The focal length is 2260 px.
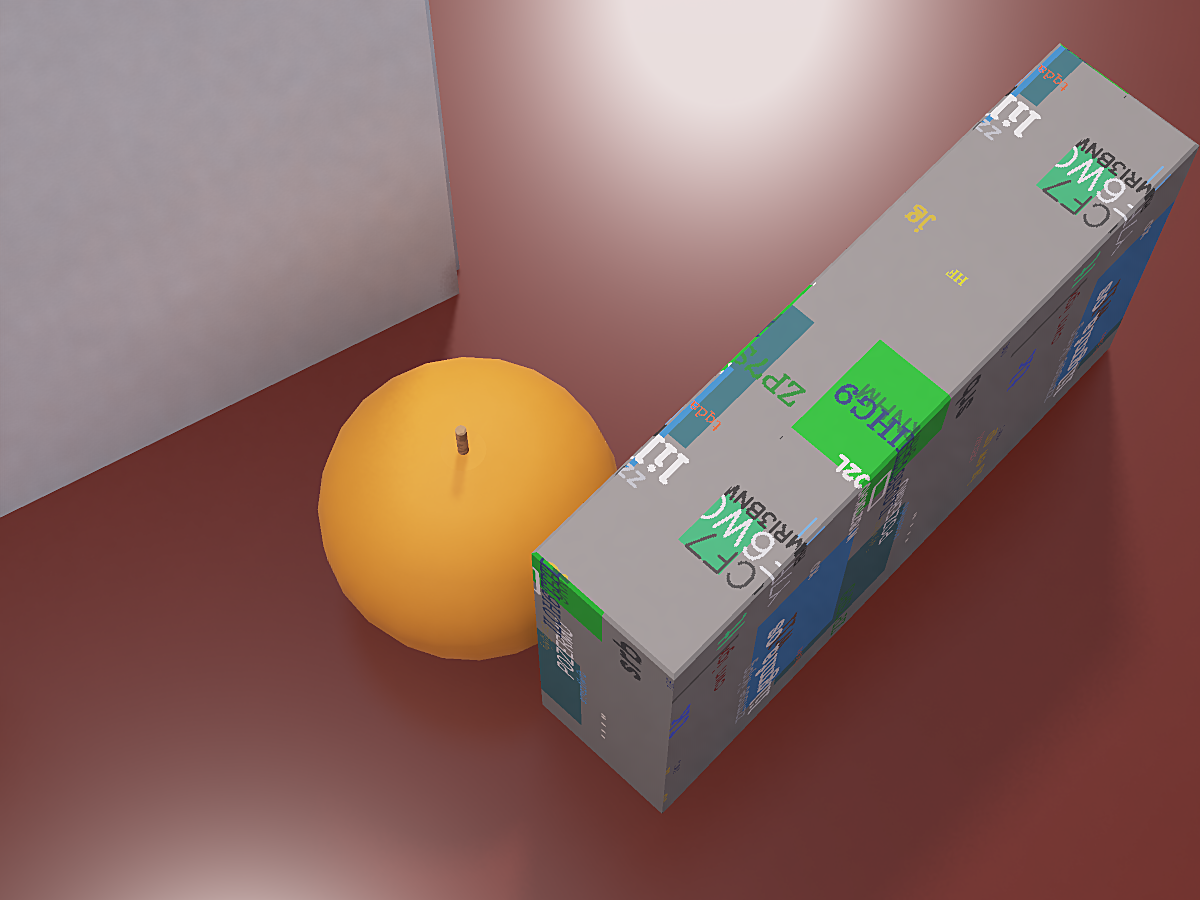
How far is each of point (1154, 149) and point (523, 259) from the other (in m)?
0.174

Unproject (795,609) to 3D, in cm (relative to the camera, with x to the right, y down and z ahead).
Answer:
(4.2, 3.5, 49.2)

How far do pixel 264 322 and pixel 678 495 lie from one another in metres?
0.140

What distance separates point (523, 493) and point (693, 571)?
0.197ft

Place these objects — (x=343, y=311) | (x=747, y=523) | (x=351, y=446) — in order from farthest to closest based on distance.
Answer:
(x=343, y=311)
(x=351, y=446)
(x=747, y=523)

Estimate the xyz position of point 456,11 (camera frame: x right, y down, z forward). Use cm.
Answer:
(-4.0, -12.2, 62.8)

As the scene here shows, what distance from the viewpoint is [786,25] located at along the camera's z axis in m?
0.626

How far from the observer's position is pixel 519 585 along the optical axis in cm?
50.1

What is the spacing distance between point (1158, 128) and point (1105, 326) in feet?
0.238

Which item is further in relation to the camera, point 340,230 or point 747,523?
point 340,230

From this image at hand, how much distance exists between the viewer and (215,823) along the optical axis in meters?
0.532

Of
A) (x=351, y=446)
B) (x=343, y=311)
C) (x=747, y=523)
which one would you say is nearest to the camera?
(x=747, y=523)

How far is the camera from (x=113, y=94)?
1.466ft

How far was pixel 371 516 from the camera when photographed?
50.2 cm

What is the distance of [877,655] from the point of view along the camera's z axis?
54.9 cm

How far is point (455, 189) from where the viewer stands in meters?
0.604

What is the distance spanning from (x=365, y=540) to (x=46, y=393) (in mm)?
87

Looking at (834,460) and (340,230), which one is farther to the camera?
(340,230)

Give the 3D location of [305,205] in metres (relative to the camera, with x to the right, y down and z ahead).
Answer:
(-0.067, -0.056, 0.517)

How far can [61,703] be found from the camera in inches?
21.42

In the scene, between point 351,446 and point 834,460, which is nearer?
point 834,460

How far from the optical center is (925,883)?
0.526 m
